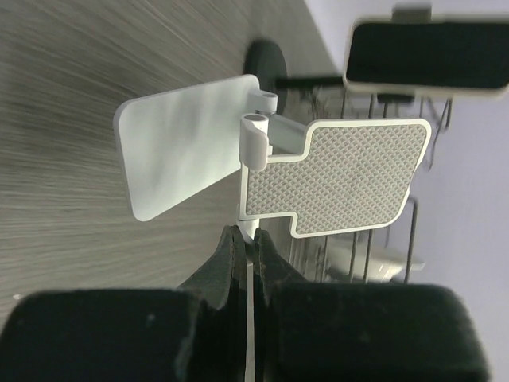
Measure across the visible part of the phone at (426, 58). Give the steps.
Actual span: about 7.0 cm
Edges: (426, 22), (426, 95)
Span in pixels = 95 - 22 = 73 px
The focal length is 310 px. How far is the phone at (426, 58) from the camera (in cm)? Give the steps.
Distance from the camera = focal length * actual span / span in pixels = 310 * 7.0 / 73 = 29.7 cm
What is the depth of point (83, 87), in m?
0.195
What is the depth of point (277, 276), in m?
0.085
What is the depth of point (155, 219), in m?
0.268
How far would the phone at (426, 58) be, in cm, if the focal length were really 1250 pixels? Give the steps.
Distance from the camera = focal length * actual span / span in pixels = 1250 * 7.0 / 73 = 119.9 cm
